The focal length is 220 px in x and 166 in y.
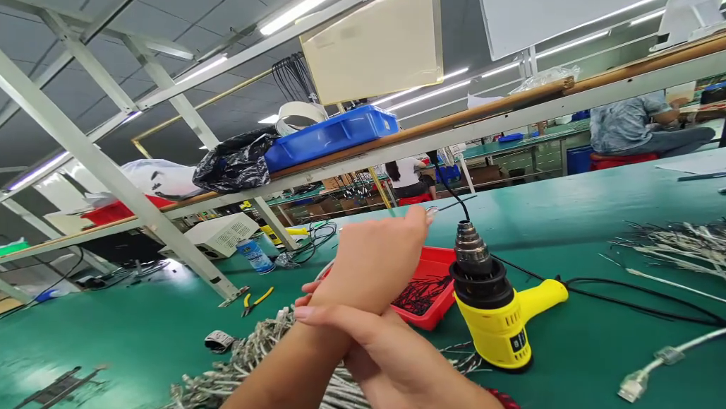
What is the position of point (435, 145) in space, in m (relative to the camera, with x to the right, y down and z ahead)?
(0.120, -0.129, 0.363)

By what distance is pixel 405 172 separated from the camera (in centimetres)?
265.1

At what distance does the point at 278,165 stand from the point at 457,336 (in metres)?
0.554

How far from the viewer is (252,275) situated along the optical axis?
1492 mm

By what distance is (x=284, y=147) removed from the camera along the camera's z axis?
0.434 m

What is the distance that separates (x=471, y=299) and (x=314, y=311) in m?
0.198

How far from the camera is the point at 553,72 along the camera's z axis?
1.383ft

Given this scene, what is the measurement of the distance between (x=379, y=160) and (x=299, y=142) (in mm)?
151

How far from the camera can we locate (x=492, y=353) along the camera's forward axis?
0.906 feet

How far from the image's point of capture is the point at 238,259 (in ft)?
4.940

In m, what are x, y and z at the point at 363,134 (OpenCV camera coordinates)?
(0.002, -0.157, 0.384)

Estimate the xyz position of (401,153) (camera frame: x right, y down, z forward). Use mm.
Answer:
(68, -116, 386)

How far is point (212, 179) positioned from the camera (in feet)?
1.512

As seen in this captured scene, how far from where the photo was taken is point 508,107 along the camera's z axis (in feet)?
1.025

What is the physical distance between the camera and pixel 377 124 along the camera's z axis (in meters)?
0.392
